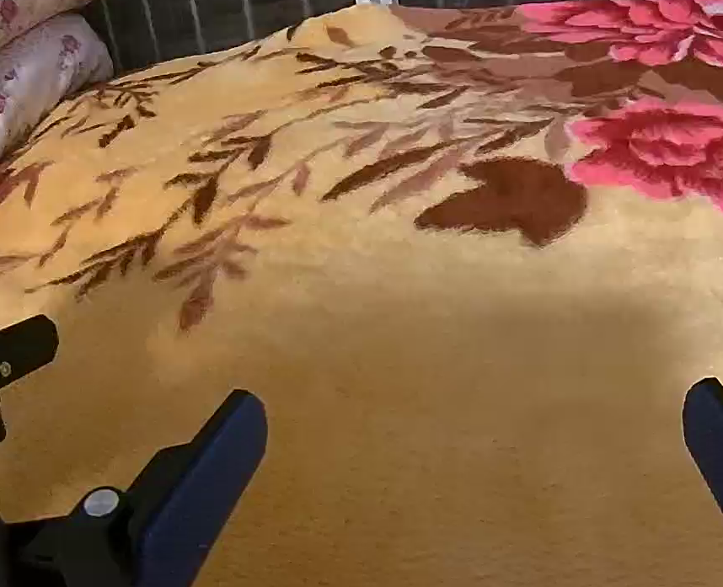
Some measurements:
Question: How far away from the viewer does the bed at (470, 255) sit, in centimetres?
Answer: 27.2

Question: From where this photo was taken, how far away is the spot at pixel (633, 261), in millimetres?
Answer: 241

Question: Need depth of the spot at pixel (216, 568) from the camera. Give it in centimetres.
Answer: 13.9

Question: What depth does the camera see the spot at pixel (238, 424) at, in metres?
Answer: 0.107

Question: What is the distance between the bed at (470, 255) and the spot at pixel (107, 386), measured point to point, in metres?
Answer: 0.195

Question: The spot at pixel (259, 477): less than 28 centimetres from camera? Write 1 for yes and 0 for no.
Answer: 1

